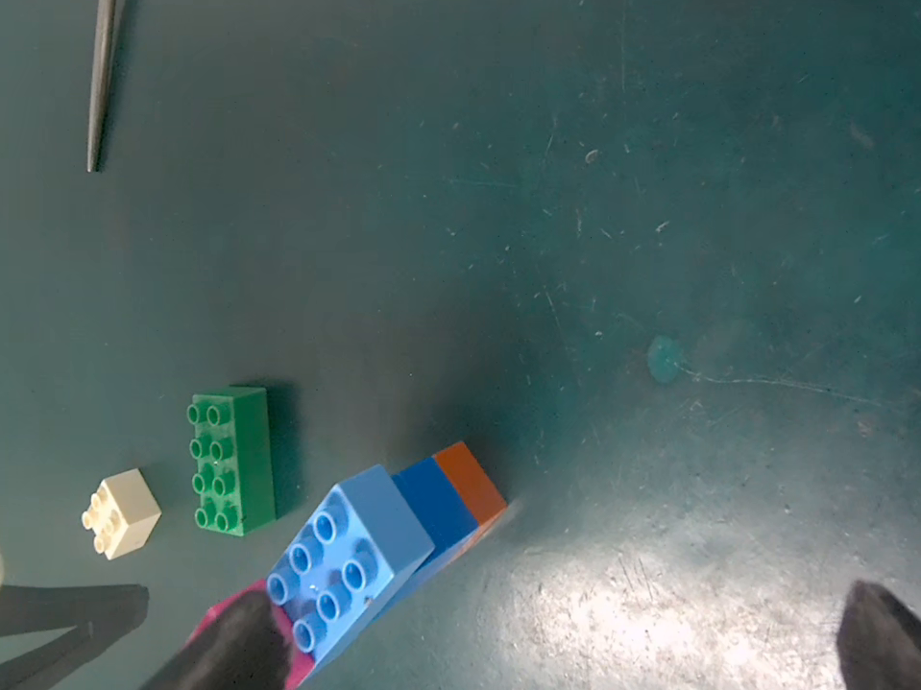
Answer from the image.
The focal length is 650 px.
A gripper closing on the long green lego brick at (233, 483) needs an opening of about 3.9 cm.
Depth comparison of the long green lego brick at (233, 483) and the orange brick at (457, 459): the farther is the long green lego brick.
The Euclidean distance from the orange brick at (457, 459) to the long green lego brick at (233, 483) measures 13.6 cm.
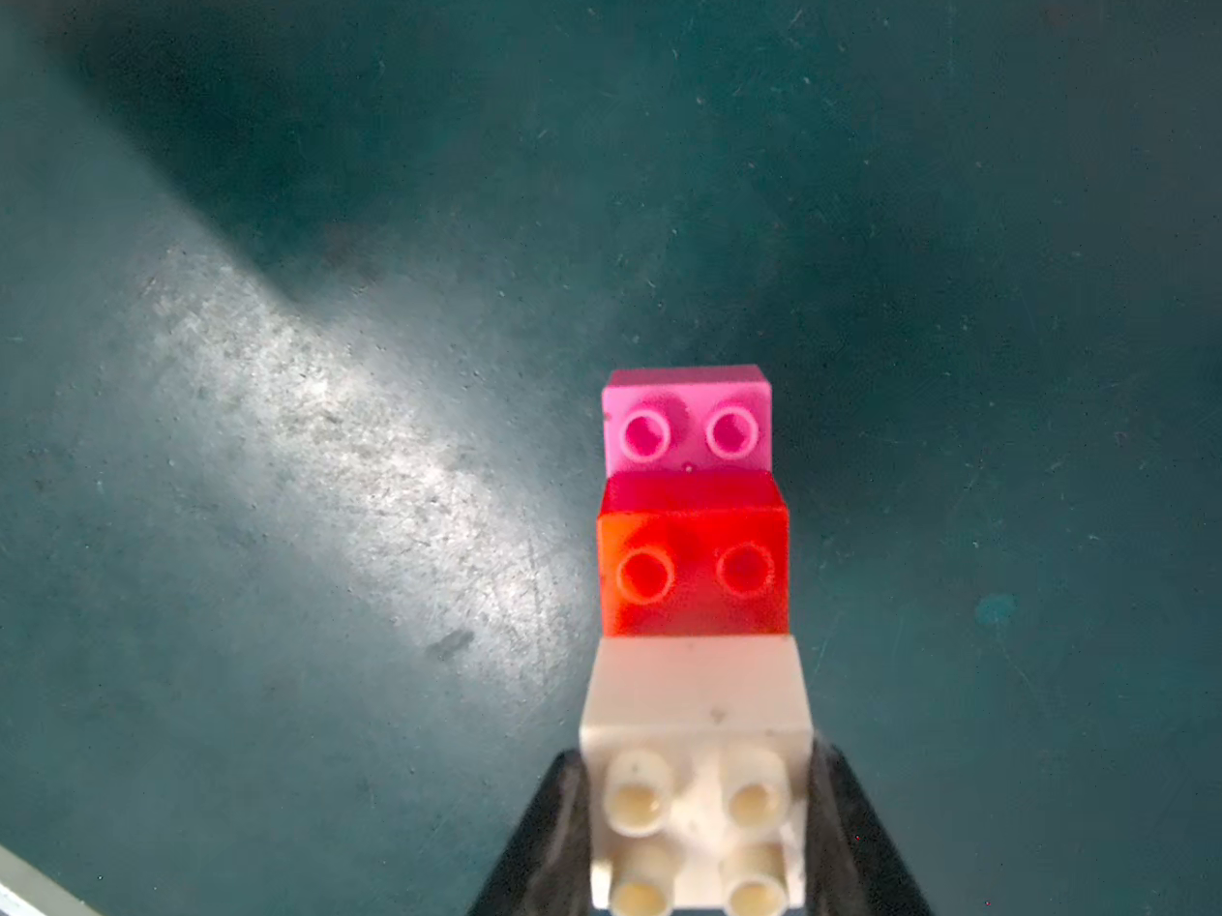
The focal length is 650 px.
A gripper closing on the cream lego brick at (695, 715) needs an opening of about 2.9 cm.
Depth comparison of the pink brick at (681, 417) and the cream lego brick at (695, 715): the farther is the pink brick.
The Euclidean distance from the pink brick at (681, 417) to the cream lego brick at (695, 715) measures 4.9 cm.
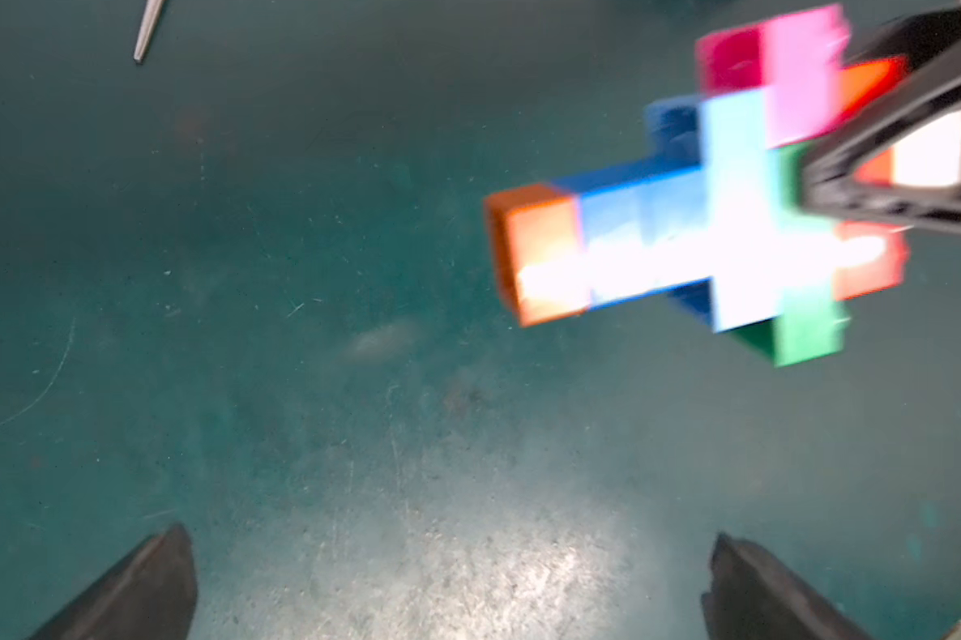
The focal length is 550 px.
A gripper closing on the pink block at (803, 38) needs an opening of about 2.0 cm.
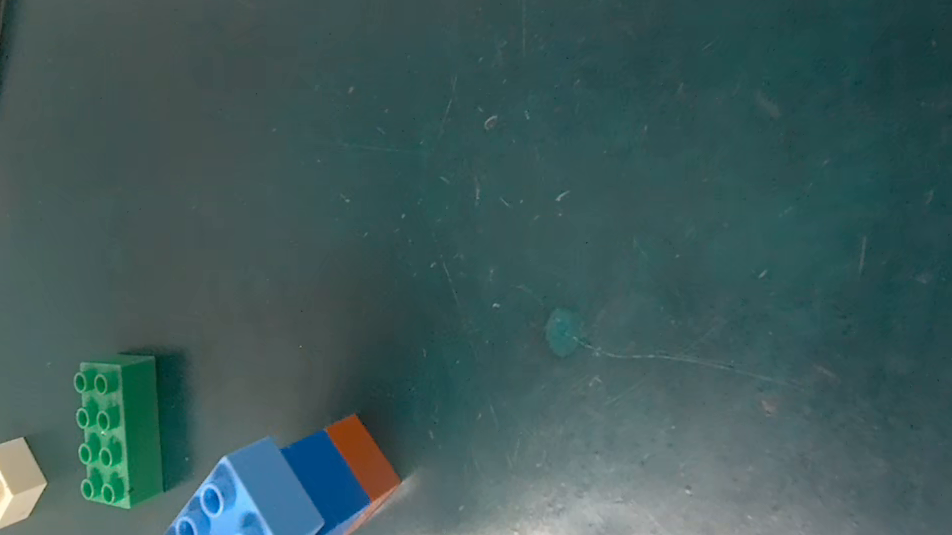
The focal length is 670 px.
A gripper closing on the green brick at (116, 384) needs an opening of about 3.9 cm.
